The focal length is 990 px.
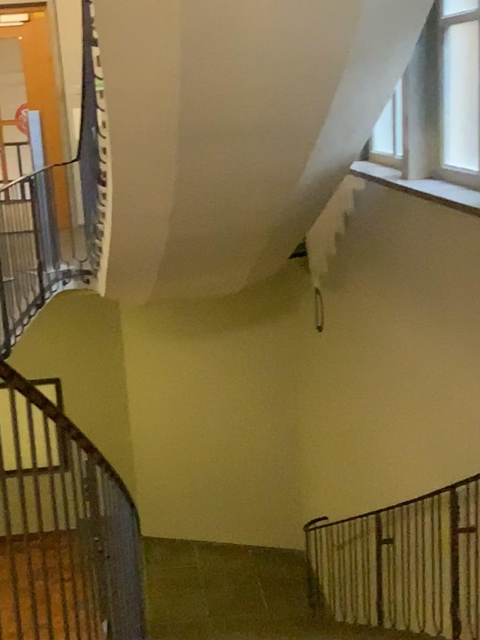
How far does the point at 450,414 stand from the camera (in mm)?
5020

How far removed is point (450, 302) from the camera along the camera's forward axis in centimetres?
493

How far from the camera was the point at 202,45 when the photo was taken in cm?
441

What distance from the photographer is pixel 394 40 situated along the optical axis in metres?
4.75

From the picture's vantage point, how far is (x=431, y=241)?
16.5 feet

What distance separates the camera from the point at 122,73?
452 cm

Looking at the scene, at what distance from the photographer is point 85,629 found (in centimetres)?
294

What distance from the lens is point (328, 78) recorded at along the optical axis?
4842 millimetres

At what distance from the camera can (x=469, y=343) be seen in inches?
189
